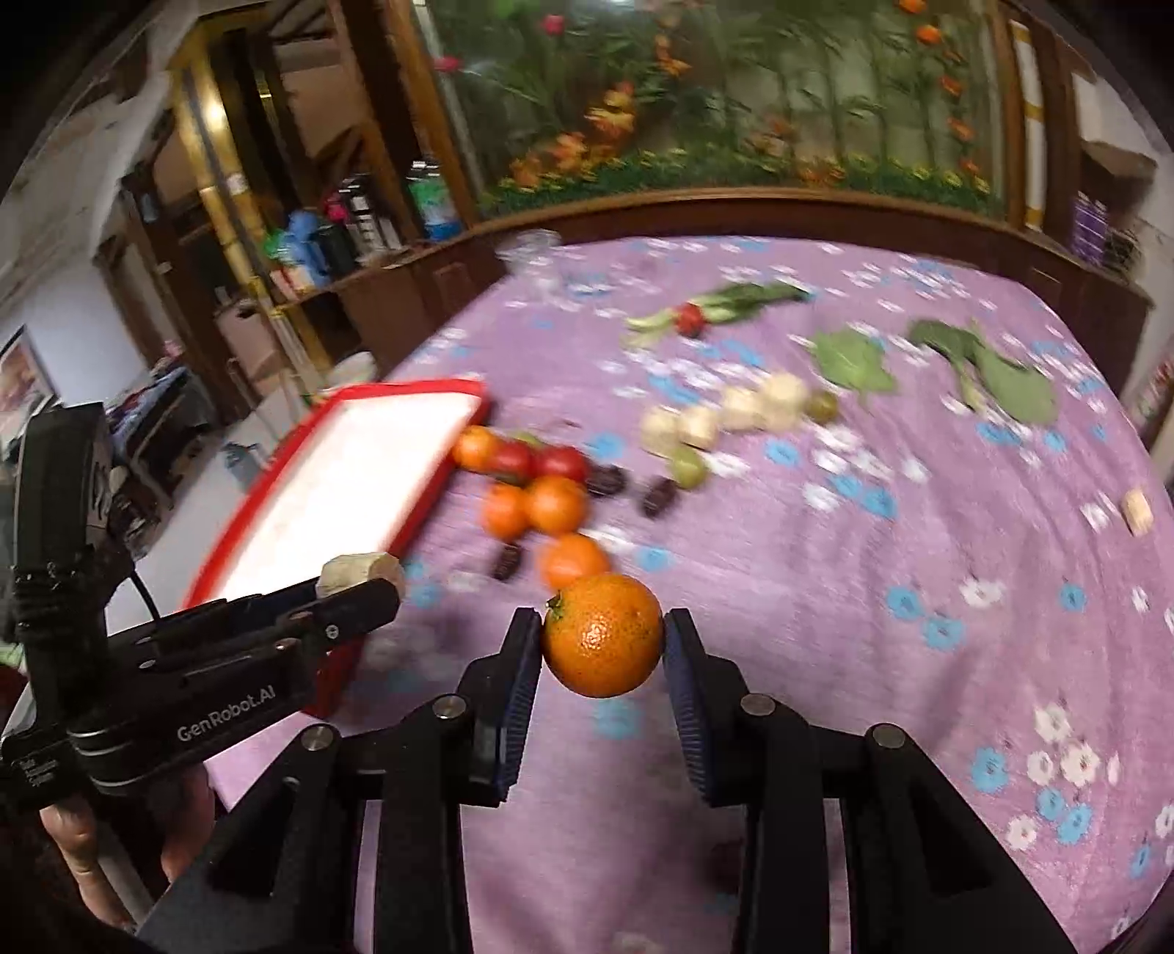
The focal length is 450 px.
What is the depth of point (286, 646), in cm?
9.7
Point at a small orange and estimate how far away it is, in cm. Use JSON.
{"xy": [601, 634], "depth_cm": 11.0}
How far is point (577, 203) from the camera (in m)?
1.173
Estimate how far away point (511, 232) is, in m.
1.280
